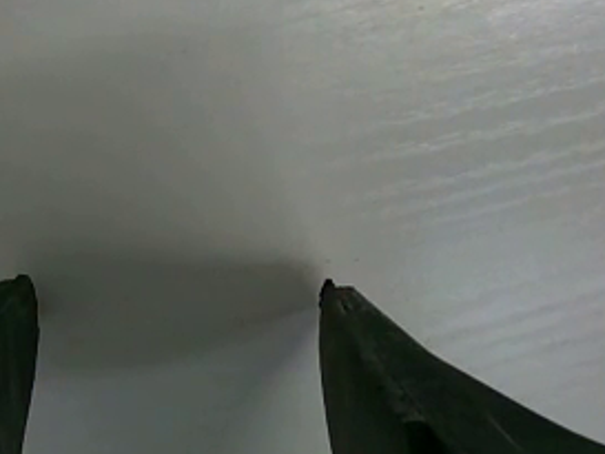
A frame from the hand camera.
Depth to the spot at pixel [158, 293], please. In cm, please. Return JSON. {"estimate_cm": 15.2}
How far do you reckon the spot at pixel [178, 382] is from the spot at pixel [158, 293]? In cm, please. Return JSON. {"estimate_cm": 1.8}
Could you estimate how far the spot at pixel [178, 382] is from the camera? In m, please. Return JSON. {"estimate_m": 0.158}
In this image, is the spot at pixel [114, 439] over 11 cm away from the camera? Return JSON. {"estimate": true}
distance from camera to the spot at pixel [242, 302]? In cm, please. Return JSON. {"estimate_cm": 15.5}
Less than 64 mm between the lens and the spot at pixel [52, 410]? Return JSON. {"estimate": false}
